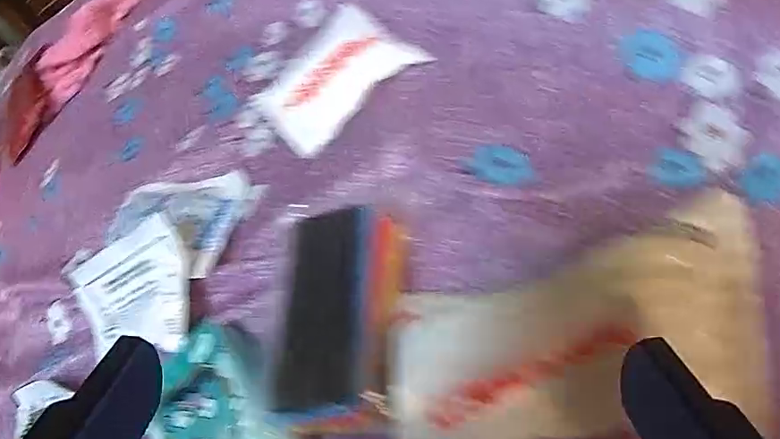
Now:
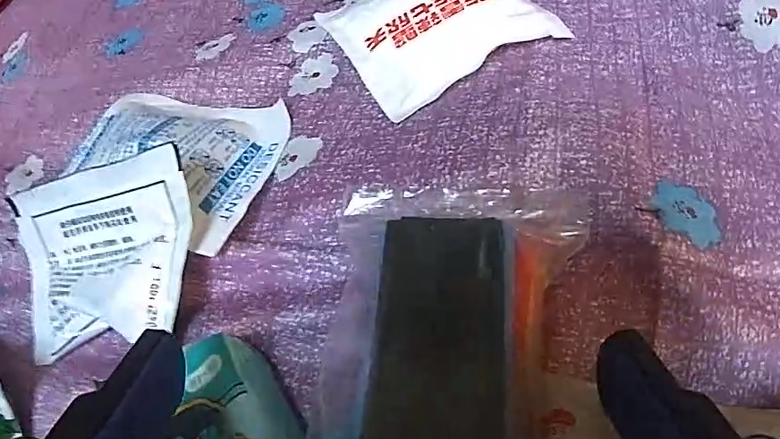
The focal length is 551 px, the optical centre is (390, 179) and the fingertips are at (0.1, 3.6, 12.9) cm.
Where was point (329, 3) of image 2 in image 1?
[262, 84]
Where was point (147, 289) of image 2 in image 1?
[166, 311]
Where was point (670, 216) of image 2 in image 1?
[486, 171]
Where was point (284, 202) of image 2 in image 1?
[248, 232]
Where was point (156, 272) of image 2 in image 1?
[170, 298]
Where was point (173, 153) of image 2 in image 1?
[165, 216]
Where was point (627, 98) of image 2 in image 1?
[461, 94]
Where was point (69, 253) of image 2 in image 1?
[114, 305]
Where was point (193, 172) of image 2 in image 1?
[183, 227]
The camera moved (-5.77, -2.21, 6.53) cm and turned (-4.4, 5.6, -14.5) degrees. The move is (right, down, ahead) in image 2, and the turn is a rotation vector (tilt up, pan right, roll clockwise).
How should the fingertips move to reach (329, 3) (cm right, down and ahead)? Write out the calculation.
Same point in image 1: (262, 84)
Lens distortion: small
Corrected for the turn = (262, 84) rotated by (4.4, -5.6, 14.5) degrees = (236, 0)
Disparity in x = 236 − 329 = -93 px
Pixels from centre = 236 − 390 = -154 px
Depth = (focal length × move right − pixels from centre × move ahead) / disparity = (551 × (-5.77) − (-154) × 6.53) / (-93) = (-3179.27 − (-1005.62)) / (-93) = -2173.65 / (-93) = 23.4 cm
Right of the camera ≈ -2.7 cm
Down from the camera ≈ -7.8 cm
From the fingertips = (right, down, depth) − fingertips = (-2.7, -7.8, 23.4) − (0.1, 3.6, 12.9) = (-2.8, -11.4, 10.5) cm
Would the fingertips close on that exact spot? no
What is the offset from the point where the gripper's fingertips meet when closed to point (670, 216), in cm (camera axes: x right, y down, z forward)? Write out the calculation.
Same point in image 1: (486, 171)
Lens distortion: too large to triangulate
Estimated depth ≈ 13.8 cm
Right of the camera ≈ 7.7 cm
Down from the camera ≈ 1.0 cm
From the fingertips = (right, down, depth) − fingertips = (7.7, 1.0, 13.8) − (0.1, 3.6, 12.9) = (7.6, -2.6, 0.9) cm
Would the fingertips close on that exact spot? no
